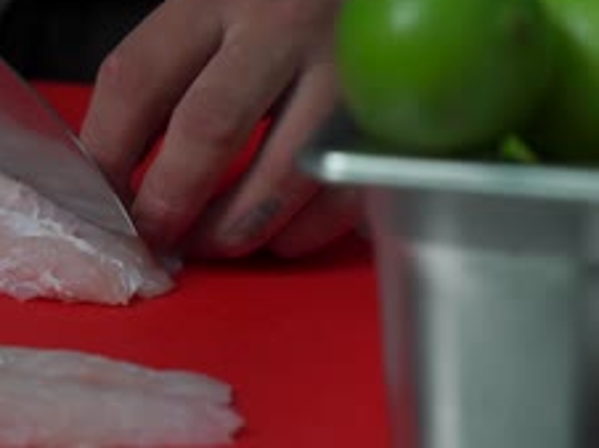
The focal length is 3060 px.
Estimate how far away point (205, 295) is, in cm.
114.5
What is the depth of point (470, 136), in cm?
86.2
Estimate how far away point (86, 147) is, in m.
1.189
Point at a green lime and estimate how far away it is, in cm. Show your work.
Position in the image: (441, 49)
Edge pixels: (337, 59), (549, 41)
Span in pixels = sqrt((549 - 337)**2 + (59 - 41)**2) = 213 px
Physical span ~ 6.0 cm
Distance = focal length * physical span / span in pixels = 3060 * 6.0 / 213 = 86.2 cm
